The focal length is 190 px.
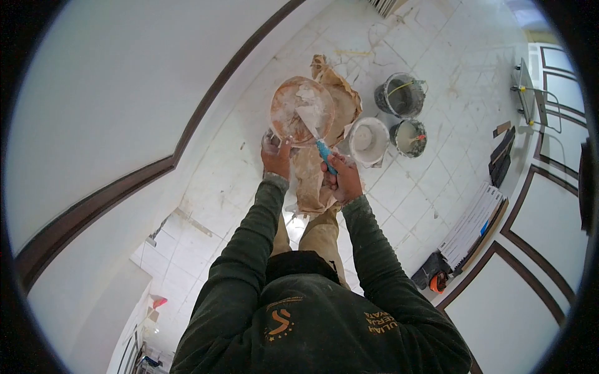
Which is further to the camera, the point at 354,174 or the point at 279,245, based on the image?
the point at 279,245

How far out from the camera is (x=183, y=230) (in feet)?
4.10

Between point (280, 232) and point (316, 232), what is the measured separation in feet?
0.70

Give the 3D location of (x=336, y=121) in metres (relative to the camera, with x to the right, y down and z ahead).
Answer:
(0.142, -0.251, 0.715)

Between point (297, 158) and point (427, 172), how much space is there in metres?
1.01

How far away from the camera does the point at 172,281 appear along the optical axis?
1.44 meters

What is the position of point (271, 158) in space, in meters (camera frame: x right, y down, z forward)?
(-0.062, -0.062, 0.423)

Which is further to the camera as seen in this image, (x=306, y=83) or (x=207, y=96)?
(x=207, y=96)

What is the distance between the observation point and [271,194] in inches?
15.97

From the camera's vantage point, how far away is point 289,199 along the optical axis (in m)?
1.23

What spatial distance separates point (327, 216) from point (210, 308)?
904 mm

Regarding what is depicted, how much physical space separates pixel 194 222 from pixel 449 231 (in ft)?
7.37

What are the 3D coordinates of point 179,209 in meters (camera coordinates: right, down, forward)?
(-0.872, 0.171, 1.190)

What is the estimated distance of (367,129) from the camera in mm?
1122

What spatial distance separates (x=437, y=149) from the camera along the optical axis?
1155 mm

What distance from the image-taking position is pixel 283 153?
411 millimetres

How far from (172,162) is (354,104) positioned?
731 millimetres

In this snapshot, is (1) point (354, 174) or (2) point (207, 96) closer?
(1) point (354, 174)

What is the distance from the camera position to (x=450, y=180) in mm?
1243

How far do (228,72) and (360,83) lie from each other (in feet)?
2.65

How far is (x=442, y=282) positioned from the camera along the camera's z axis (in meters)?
1.36
